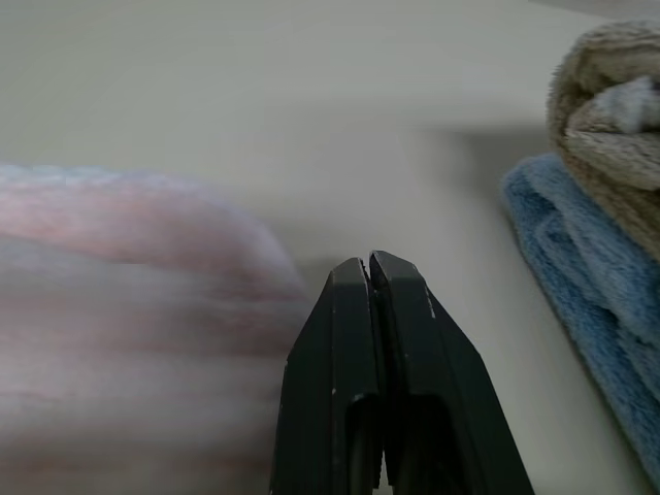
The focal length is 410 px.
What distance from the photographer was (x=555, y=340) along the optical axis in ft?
0.410

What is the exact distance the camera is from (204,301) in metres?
0.096

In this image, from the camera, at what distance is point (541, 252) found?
142 millimetres

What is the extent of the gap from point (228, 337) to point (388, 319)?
0.128 feet

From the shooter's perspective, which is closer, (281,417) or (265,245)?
(281,417)

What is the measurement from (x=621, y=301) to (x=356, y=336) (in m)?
0.088

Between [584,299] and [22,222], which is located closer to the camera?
[22,222]

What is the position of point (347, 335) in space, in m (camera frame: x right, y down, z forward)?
(0.003, 0.014, 0.066)

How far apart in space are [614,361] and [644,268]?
0.028 m

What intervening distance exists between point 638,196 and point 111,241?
0.134m

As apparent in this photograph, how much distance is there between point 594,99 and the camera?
0.113 metres

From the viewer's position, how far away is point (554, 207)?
0.140m

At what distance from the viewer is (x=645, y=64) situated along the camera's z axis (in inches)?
4.02

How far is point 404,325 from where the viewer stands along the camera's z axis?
66 mm

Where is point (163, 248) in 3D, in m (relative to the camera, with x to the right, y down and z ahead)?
(-0.041, 0.000, 0.101)

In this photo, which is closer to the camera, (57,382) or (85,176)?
(57,382)

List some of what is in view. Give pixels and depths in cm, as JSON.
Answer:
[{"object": "blue towel", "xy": [598, 340], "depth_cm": 12.1}]

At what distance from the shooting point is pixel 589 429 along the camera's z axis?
106mm
